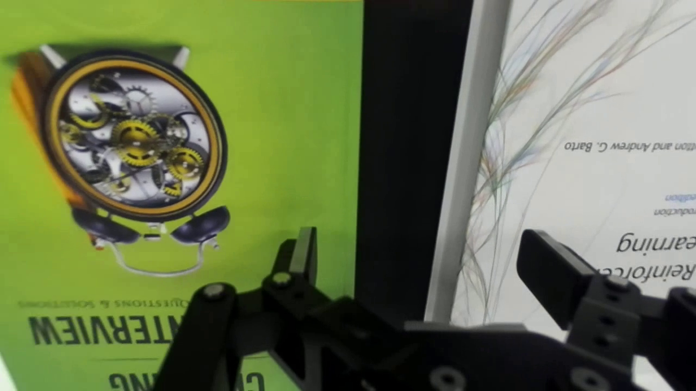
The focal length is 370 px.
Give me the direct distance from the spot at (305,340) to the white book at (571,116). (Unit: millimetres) 156 mm
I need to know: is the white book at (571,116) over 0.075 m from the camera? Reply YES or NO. YES
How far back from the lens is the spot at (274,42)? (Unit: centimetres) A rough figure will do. 13 cm
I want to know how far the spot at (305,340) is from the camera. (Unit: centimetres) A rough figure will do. 10 cm
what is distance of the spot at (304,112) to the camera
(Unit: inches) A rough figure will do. 6 in
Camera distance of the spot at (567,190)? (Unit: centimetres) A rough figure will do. 19 cm
